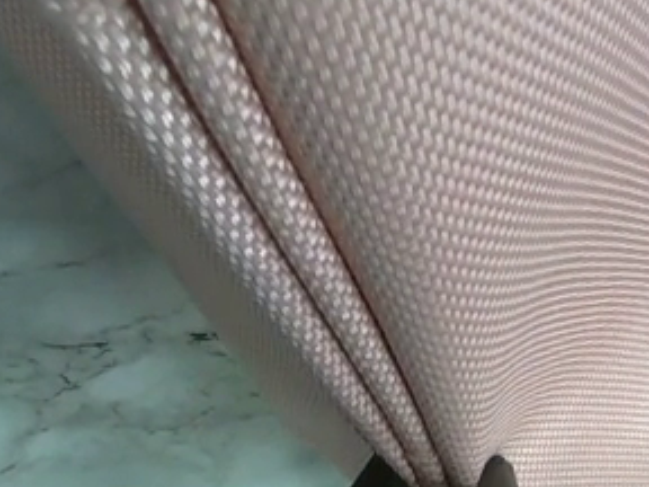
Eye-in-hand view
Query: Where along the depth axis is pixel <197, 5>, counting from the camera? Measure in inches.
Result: 3.3in from the camera.
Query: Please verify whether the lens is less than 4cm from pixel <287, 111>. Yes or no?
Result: no
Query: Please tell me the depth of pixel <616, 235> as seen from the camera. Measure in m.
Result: Estimated at 0.133m.
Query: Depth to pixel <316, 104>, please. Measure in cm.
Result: 9.3cm from the camera.
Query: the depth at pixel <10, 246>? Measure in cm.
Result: It's roughly 17.0cm from the lens.
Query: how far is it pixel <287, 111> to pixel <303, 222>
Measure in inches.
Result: Roughly 0.5in.
